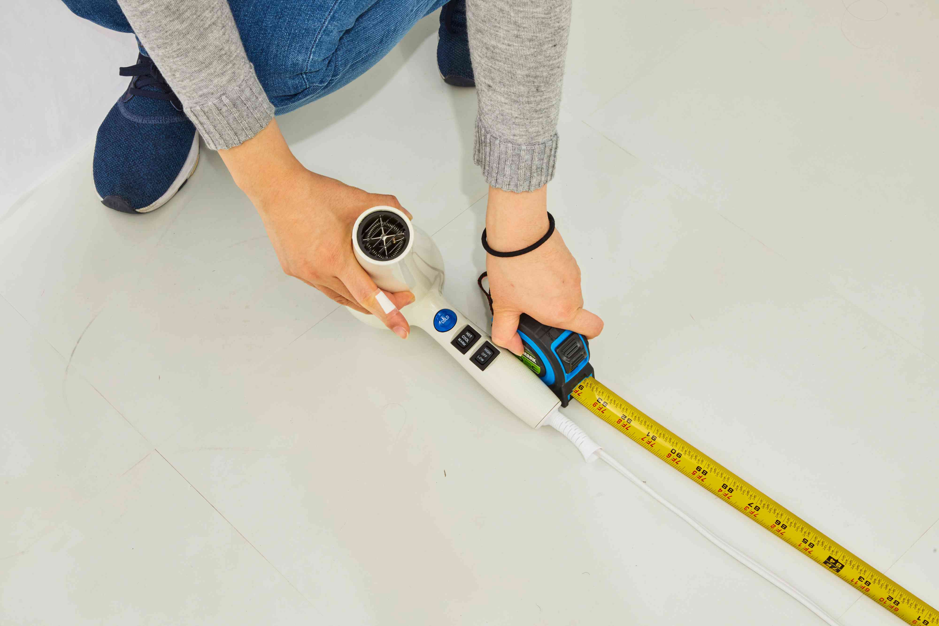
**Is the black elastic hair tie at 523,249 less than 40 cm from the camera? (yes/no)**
No

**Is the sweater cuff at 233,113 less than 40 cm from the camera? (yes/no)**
No

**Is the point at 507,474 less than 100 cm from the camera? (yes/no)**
Yes

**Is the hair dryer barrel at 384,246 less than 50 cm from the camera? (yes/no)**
No

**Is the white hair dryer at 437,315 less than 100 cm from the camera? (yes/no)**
Yes

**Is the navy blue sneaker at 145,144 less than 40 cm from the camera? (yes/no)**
No

